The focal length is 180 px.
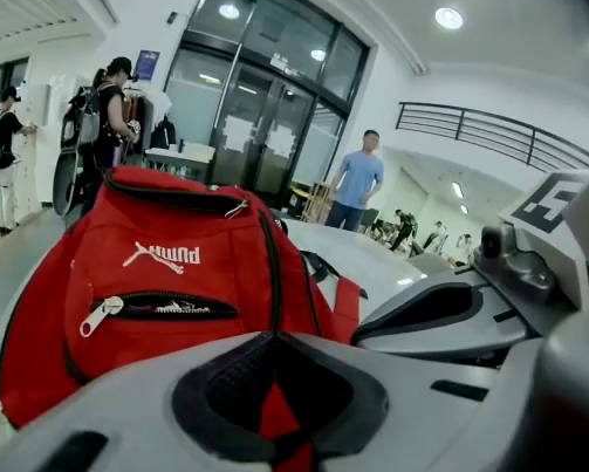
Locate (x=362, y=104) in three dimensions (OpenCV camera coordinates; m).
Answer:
(1.517, -2.813, 3.289)

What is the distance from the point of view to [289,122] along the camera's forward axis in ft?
10.246

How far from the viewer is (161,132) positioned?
5.725ft

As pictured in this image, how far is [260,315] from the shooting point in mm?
167

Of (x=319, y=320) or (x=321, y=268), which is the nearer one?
(x=319, y=320)

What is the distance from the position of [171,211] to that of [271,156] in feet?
11.294

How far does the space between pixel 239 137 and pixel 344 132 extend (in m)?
2.307

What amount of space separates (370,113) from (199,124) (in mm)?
3553

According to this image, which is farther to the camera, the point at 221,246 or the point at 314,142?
the point at 314,142

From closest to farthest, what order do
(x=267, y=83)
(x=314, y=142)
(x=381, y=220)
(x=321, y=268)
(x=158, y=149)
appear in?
1. (x=321, y=268)
2. (x=158, y=149)
3. (x=267, y=83)
4. (x=314, y=142)
5. (x=381, y=220)

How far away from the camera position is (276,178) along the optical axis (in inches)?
139.41

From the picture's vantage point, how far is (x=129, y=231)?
14.8 cm

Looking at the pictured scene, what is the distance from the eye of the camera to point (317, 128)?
3.495 metres

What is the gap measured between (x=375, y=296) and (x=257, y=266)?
0.343 metres

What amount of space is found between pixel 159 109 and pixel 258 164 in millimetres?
1899

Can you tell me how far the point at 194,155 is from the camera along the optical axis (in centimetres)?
179.0

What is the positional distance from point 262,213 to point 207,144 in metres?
3.117

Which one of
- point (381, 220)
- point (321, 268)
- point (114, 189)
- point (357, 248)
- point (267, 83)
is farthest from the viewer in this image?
point (381, 220)

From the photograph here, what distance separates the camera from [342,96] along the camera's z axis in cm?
339.9

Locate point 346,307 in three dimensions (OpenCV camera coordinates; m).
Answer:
(0.097, 0.131, 0.310)

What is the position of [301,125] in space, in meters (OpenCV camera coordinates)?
(0.182, -2.209, 3.274)

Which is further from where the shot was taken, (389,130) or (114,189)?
(389,130)

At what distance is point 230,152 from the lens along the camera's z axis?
2.853 metres
